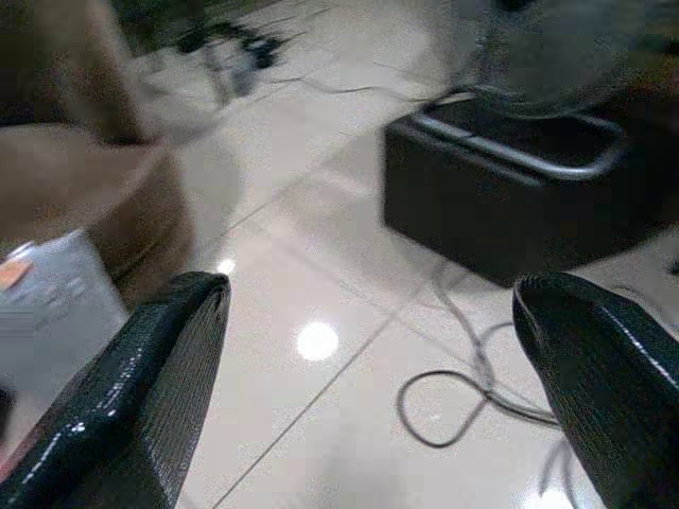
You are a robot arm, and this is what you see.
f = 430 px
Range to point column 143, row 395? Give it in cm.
around 6.0 cm
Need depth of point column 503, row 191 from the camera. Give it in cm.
around 85.7 cm
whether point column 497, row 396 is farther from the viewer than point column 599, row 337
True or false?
true
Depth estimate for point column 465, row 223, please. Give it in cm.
around 97.9 cm
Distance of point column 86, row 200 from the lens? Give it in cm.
around 82.7 cm
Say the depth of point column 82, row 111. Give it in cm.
around 90.3 cm
